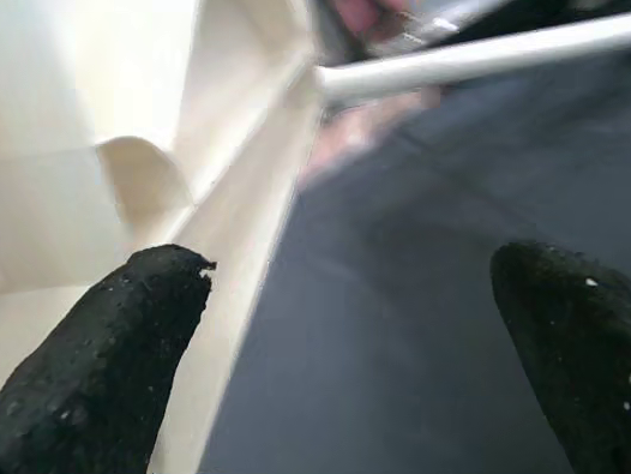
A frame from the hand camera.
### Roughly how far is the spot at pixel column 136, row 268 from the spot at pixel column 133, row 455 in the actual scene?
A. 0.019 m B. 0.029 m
B

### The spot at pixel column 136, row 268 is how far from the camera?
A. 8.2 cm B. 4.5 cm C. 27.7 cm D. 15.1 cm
A

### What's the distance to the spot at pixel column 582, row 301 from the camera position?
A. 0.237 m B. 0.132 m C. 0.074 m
C

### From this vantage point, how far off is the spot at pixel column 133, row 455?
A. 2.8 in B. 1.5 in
A

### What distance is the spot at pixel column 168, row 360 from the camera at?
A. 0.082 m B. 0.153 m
A

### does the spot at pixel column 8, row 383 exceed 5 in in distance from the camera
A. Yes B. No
B

